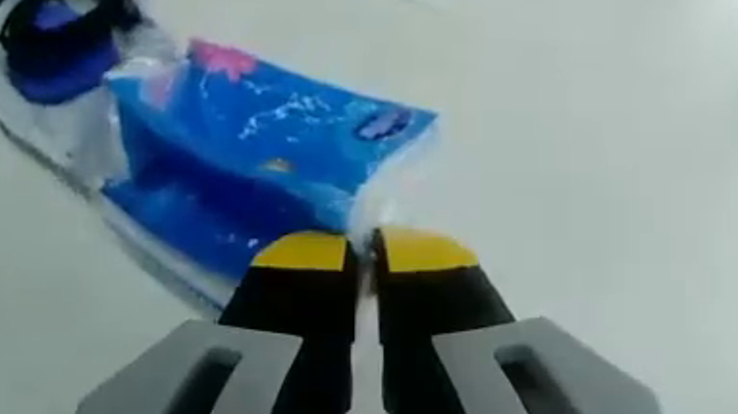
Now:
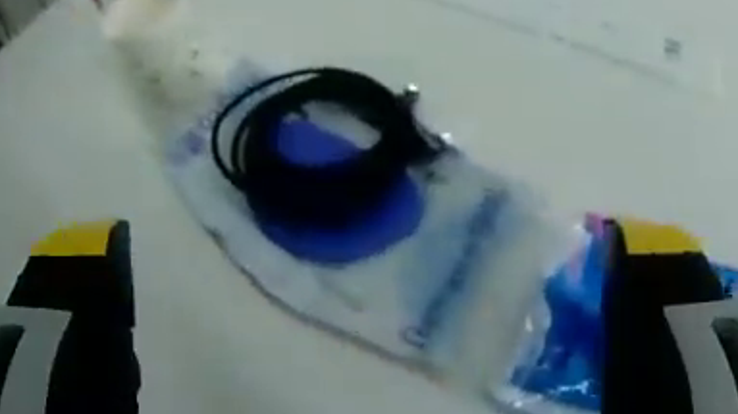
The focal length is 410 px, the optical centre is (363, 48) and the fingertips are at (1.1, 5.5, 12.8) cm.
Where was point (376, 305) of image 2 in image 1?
[61, 133]
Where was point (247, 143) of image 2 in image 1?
[13, 16]
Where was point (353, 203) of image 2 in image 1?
[66, 57]
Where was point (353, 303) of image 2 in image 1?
[49, 131]
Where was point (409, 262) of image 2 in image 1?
[91, 102]
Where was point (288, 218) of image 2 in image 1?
[26, 70]
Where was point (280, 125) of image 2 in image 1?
[42, 7]
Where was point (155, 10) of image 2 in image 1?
out of view
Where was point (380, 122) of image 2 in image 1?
out of view
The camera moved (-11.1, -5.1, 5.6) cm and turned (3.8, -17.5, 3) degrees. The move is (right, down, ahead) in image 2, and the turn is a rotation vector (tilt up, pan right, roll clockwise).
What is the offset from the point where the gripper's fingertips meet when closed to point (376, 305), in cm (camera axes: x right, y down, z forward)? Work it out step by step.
Match in image 1: (61, 133)
Lens distortion: too large to triangulate
Depth by eye ≈ 16.3 cm
Right of the camera ≈ 0.6 cm
Down from the camera ≈ 12.0 cm
Offset = (right, down, depth) - fingertips = (0.6, 12.0, 16.3) - (1.1, 5.5, 12.8) = (-0.5, 6.5, 3.5) cm
Would the fingertips close on that exact spot? no
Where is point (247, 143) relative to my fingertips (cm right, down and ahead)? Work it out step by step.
Match in image 1: (13, 16)
Lens distortion: too large to triangulate
Depth by eye ≈ 23.2 cm
Right of the camera ≈ -6.9 cm
Down from the camera ≈ 5.7 cm
Offset = (right, down, depth) - fingertips = (-6.9, 5.7, 23.2) - (1.1, 5.5, 12.8) = (-8.0, 0.2, 10.4) cm
Would the fingertips close on that exact spot? no
